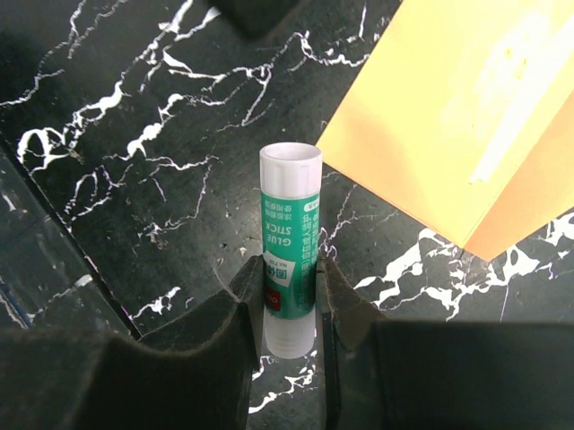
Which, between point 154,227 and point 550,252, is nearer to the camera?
point 550,252

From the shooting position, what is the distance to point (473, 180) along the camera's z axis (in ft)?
0.746

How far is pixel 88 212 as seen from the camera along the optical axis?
0.896 feet

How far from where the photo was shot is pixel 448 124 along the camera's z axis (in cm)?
22.6

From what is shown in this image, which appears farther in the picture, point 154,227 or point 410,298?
point 154,227

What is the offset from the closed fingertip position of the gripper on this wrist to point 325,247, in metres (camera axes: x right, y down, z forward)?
(0.023, 0.002, 0.100)

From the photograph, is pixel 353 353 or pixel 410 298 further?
pixel 410 298

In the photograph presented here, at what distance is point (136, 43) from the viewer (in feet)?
0.832

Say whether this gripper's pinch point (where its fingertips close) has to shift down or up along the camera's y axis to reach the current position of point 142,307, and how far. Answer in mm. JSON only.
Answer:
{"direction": "down", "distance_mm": 45}

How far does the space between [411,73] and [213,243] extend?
6.44 inches

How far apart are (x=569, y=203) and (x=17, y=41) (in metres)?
0.354

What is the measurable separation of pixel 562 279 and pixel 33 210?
354 mm

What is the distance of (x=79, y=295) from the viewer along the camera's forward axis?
283mm

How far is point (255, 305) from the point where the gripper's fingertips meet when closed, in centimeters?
5.1

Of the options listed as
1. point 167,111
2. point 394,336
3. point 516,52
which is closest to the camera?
point 394,336

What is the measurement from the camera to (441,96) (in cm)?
22.4

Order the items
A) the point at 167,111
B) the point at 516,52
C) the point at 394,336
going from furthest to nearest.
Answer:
the point at 167,111
the point at 516,52
the point at 394,336

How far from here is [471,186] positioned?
8.98 inches

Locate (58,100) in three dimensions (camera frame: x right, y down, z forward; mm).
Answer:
(-151, -76, 267)

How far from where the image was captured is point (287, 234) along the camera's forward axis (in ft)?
0.410

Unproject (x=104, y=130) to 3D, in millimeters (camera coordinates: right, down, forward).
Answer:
(-120, -56, 264)

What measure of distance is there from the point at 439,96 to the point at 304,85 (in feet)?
0.267

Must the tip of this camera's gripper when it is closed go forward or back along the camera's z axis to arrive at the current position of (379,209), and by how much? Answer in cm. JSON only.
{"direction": "forward", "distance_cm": 9.1}

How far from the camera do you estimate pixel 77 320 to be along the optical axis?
0.940 ft

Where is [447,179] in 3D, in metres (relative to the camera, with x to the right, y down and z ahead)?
(0.098, -0.021, 0.230)

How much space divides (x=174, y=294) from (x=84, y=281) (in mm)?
67
